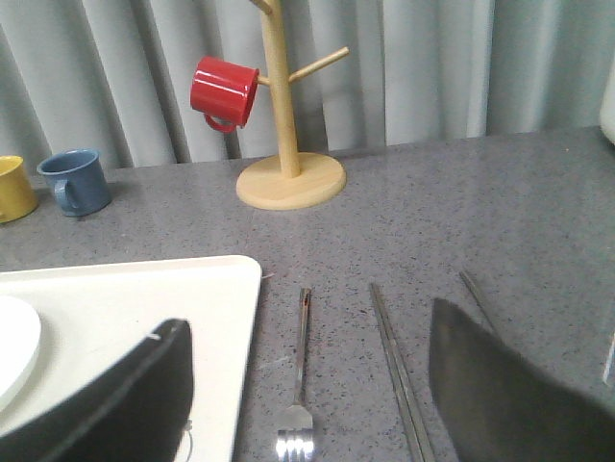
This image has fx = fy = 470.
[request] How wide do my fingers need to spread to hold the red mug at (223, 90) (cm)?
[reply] 7.1 centimetres.
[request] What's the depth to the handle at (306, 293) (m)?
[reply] 0.445 metres.
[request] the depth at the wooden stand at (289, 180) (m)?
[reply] 0.625 metres.
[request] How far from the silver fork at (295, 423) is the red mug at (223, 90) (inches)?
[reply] 14.6 inches.
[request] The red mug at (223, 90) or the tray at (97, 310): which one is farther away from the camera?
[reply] The red mug.
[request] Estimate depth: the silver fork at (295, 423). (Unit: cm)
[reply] 33.2 centimetres.
